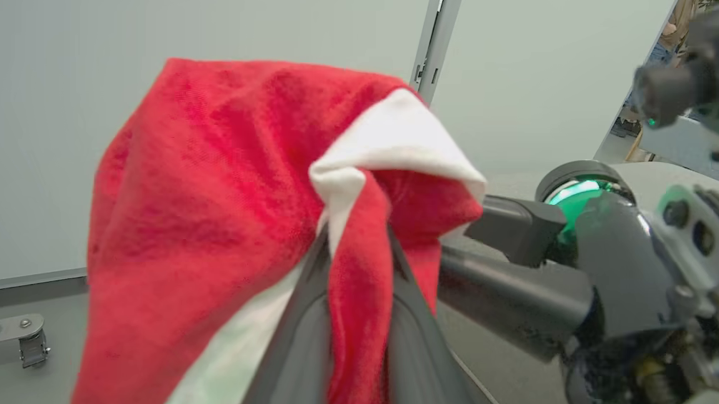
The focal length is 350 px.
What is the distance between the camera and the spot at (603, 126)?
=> About 51.3 inches.
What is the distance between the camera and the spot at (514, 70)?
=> About 36.3 inches.
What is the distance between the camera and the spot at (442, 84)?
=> About 32.7 inches.
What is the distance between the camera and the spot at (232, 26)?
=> About 21.5 inches.
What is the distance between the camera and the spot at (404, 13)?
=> About 27.1 inches.
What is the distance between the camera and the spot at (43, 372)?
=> About 20.0 inches.
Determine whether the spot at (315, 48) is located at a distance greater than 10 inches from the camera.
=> Yes.
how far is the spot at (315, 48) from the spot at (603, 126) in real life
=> About 46.7 inches.
